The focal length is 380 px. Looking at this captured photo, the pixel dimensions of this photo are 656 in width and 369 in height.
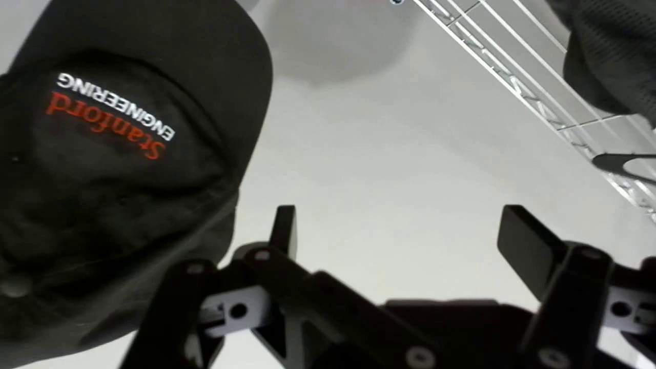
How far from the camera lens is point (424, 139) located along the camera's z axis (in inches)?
31.96

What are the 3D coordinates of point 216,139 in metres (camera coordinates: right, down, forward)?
(-0.077, -0.031, 0.254)

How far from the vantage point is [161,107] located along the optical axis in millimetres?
236

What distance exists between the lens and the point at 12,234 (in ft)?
0.695

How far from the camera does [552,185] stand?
872mm

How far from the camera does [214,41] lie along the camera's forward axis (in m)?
0.249

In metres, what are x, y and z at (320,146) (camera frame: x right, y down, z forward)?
(-0.021, -0.078, 0.752)

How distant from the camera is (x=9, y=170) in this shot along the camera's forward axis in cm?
21.1

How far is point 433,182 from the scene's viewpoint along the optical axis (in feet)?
2.627

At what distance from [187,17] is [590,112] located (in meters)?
0.525

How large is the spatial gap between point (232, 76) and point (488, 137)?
72.9 centimetres

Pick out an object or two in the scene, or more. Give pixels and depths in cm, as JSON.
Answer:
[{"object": "cap", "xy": [118, 189], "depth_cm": 23.9}]

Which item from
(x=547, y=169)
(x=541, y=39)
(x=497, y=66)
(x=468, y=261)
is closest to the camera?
(x=541, y=39)

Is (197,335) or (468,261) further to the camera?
(468,261)

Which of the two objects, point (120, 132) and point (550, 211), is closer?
point (120, 132)

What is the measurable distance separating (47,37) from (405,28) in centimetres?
74.9

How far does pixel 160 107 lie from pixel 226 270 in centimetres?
15.9

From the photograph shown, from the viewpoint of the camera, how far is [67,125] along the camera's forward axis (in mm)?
217
